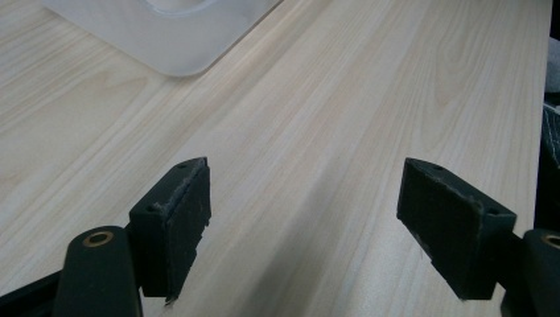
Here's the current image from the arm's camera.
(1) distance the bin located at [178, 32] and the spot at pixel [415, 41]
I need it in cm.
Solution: ~17.9 cm.
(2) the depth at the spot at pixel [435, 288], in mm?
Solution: ~138 mm.
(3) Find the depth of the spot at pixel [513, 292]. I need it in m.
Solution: ~0.064 m.
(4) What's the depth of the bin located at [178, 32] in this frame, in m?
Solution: ~0.193 m.
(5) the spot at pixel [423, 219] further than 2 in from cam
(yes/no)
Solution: Yes.
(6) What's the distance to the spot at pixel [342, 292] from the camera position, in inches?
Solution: ~5.2 in.
